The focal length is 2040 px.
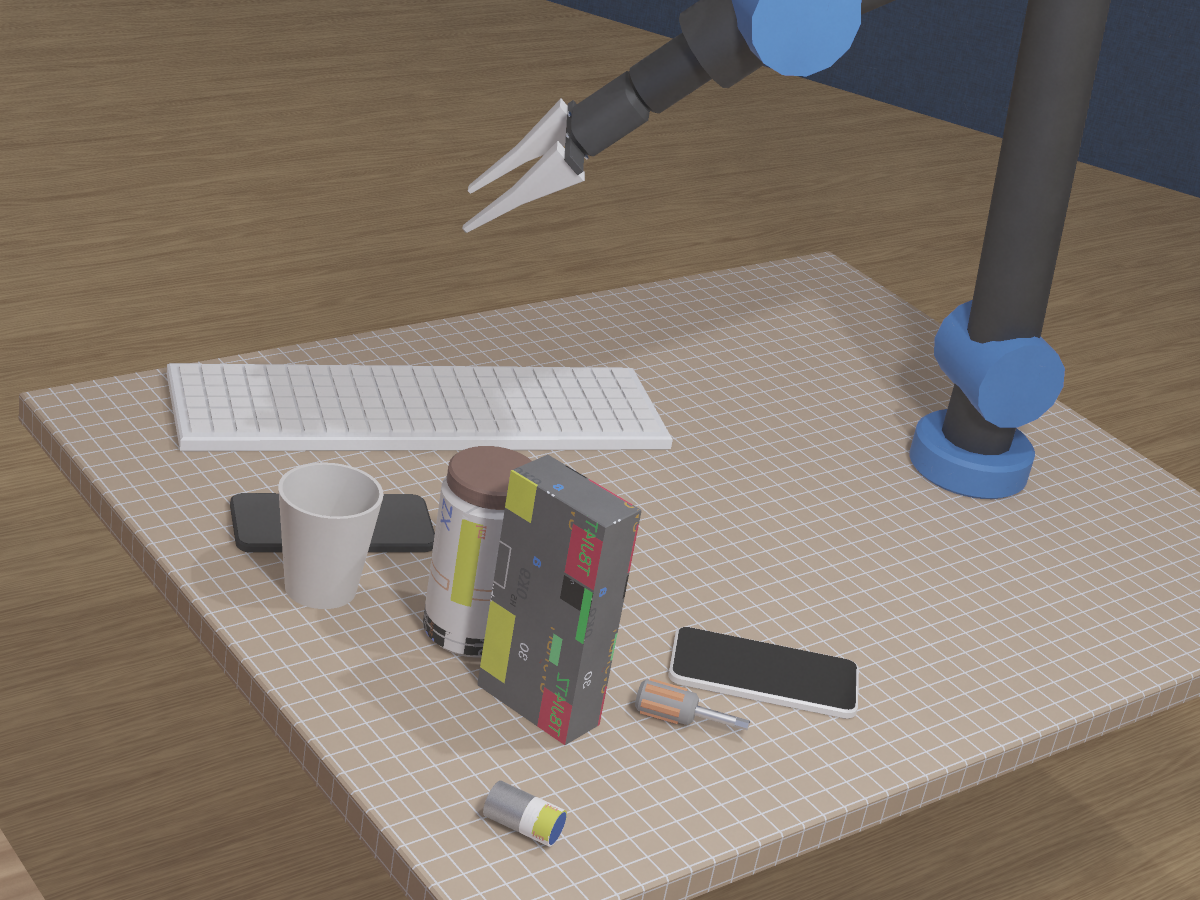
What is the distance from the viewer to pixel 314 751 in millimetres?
1402

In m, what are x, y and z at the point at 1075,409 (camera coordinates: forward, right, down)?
(3.427, 0.799, -0.068)

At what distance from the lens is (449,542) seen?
1473mm

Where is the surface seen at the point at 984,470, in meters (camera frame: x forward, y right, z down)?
(1.826, 0.344, 0.018)

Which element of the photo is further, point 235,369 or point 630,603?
point 235,369

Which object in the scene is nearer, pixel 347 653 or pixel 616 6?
pixel 347 653

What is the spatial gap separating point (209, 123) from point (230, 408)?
2.275 metres

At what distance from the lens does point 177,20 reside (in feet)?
14.295

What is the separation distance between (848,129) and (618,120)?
2989 mm

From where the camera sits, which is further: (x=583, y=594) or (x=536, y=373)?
(x=536, y=373)

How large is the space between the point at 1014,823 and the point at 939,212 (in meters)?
1.896

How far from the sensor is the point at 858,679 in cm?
156.1

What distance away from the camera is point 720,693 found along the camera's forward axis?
1529 mm

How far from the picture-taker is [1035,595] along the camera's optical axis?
5.635 ft

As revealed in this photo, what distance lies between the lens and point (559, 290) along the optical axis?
3.512 meters

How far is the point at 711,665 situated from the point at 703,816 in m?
0.167

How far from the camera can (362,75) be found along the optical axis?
4248 millimetres
